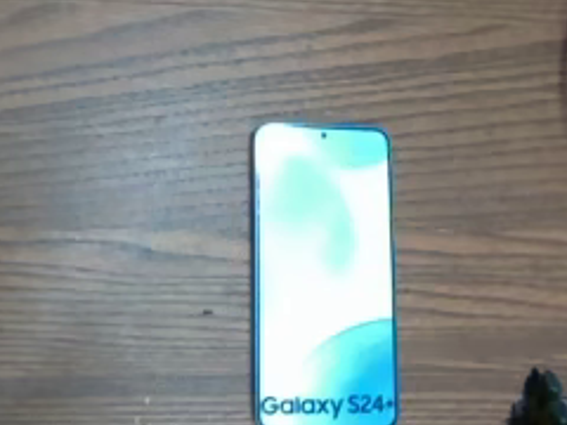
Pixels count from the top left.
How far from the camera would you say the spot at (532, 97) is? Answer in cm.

The spot at (532, 97) is at a depth of 47.0 cm.

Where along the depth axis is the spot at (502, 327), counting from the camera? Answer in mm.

The distance between the lens and the spot at (502, 327) is 453 mm.

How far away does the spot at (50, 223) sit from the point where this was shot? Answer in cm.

The range from the camera to the spot at (50, 223) is 37.9 cm.

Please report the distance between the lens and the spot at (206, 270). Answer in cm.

The spot at (206, 270) has a depth from the camera of 40.3 cm.

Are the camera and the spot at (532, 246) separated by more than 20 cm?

yes

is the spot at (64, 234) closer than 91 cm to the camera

yes

